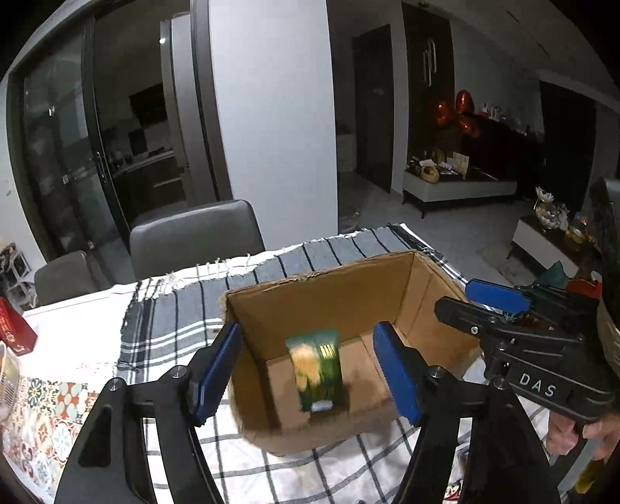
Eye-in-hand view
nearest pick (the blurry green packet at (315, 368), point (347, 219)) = blurry green packet at (315, 368)
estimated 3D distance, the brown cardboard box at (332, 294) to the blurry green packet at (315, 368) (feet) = 0.3
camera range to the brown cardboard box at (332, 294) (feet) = 0.9
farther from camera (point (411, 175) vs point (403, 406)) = point (411, 175)
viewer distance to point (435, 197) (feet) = 6.7
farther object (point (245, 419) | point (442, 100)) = point (442, 100)
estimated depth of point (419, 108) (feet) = 5.9
